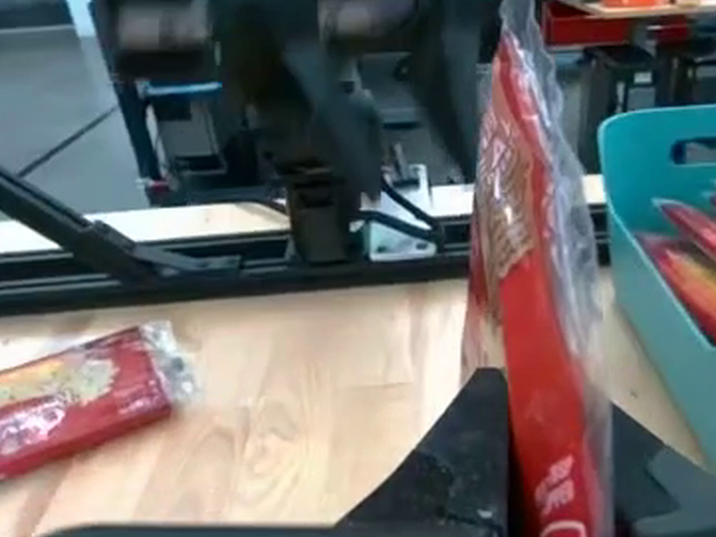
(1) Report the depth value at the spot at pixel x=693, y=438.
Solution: The spot at pixel x=693, y=438 sits about 30.8 centimetres away.
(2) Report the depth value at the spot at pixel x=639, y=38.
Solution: The spot at pixel x=639, y=38 sits about 262.1 centimetres away.
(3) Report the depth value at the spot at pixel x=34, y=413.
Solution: The spot at pixel x=34, y=413 sits about 38.6 centimetres away.
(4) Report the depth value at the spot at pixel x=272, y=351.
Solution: The spot at pixel x=272, y=351 sits about 43.1 centimetres away.
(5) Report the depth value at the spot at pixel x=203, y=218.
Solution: The spot at pixel x=203, y=218 sits about 62.3 centimetres away.
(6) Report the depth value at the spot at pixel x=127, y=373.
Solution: The spot at pixel x=127, y=373 sits about 40.9 centimetres away.
